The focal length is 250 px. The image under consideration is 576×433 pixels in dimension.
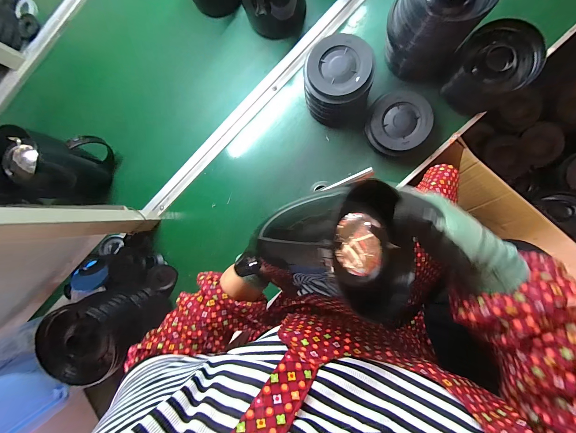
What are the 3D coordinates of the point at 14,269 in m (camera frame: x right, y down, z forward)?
(-0.507, 0.098, 0.468)

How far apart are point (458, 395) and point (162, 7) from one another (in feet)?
2.969

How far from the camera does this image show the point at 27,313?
581 mm

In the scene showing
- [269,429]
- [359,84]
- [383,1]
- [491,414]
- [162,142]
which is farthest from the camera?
[162,142]

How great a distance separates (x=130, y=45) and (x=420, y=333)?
2.923ft

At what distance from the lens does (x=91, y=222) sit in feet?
1.462

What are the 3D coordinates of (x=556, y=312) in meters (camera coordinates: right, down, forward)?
(0.251, 0.090, 0.236)

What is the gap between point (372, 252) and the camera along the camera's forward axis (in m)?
0.262

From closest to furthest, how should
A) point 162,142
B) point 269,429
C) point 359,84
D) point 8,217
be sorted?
point 269,429, point 8,217, point 359,84, point 162,142

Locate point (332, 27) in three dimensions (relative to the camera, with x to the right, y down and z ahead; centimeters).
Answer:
(9.4, -39.9, 53.3)

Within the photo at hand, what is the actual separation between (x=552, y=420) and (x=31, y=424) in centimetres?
73.5

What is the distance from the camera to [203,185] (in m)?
0.593

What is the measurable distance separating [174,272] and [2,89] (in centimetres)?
70.5

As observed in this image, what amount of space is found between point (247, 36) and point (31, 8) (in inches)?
23.68

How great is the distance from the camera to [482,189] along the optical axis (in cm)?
53.8

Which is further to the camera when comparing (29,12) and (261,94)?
(29,12)

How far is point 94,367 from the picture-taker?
0.446 metres

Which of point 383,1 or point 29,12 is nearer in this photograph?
point 383,1

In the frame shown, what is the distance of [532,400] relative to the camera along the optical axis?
0.258m

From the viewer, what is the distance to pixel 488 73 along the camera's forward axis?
0.445 m

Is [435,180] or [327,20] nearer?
[435,180]

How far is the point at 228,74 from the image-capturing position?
1.961 ft

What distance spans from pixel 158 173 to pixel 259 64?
14.31 inches
